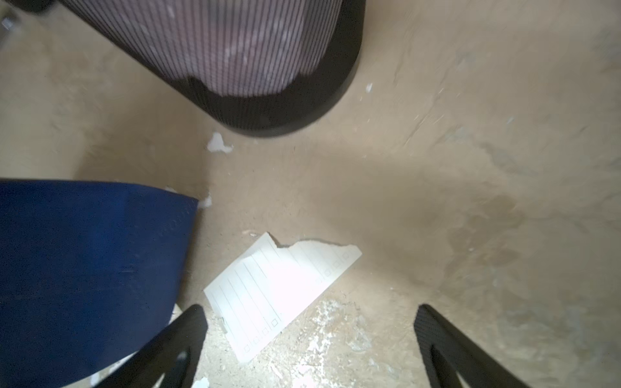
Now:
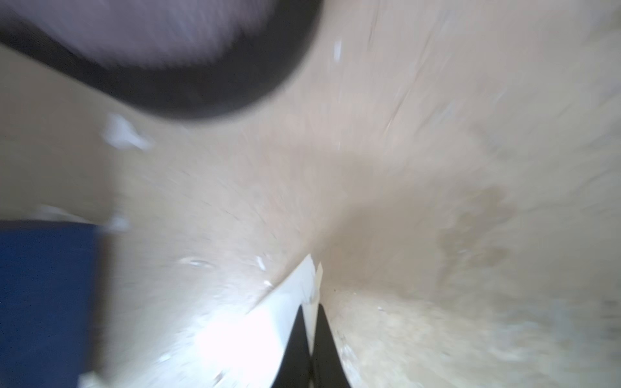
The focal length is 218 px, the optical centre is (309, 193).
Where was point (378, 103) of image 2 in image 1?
[399, 126]
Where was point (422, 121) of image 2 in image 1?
[436, 140]
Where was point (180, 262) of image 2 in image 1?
[244, 233]
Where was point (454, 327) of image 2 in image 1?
[460, 315]
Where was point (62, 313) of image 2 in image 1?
[174, 249]
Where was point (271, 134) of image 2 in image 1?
[314, 146]
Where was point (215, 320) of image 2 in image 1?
[262, 278]
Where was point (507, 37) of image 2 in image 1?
[519, 73]
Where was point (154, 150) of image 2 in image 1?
[235, 155]
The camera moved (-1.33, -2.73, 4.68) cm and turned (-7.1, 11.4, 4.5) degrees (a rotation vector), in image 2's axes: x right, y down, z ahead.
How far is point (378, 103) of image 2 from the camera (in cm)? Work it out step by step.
In image 1: (399, 126)
Lens distortion: small, but non-square pixels can throw off triangulation
Estimated depth ≈ 15.9 cm
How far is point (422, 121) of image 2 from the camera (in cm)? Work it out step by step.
In image 1: (436, 140)
Lens distortion: small
With the camera's turn undone = (436, 140) rotated by (7.1, -11.4, -4.5) degrees = (382, 109)
Parallax in x = 382 − 422 = -40 px
Pixels from centre = 382 − 309 = 73 px
Depth = (focal length × move right − pixels from centre × move ahead) ÷ parallax = (218 × (-1.33) − 73 × 4.68) ÷ (-40) = (-289.94 − 341.64) ÷ (-40) = -631.58 ÷ (-40) = 15.8 cm
